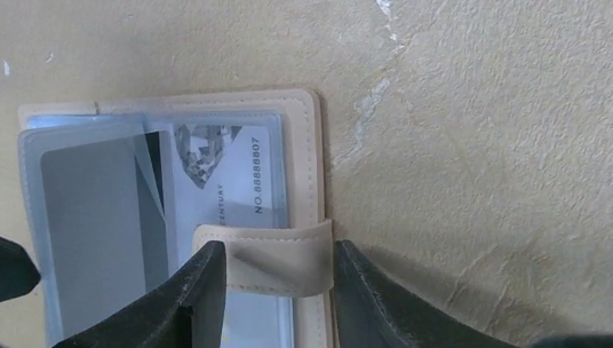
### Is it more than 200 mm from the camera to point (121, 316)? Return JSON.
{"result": false}

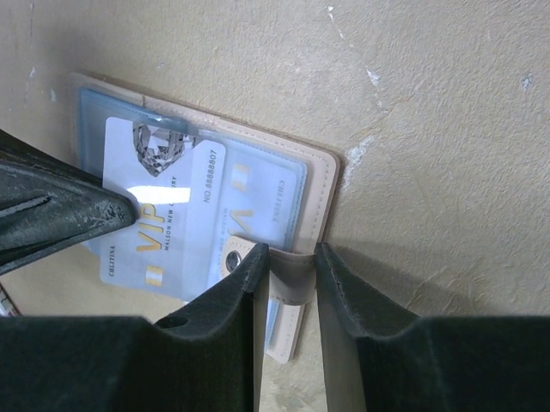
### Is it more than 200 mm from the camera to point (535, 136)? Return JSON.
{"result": false}

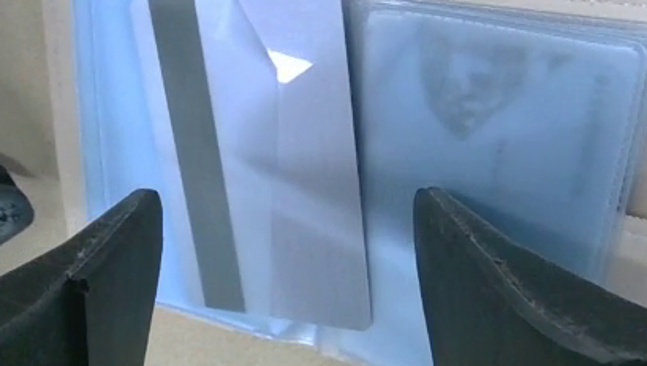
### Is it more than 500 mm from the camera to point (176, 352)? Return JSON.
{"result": false}

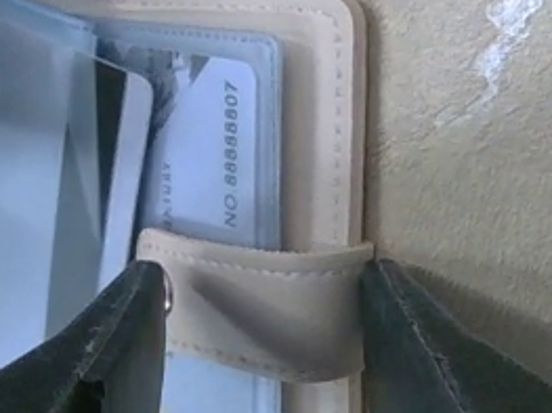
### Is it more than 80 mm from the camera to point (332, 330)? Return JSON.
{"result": true}

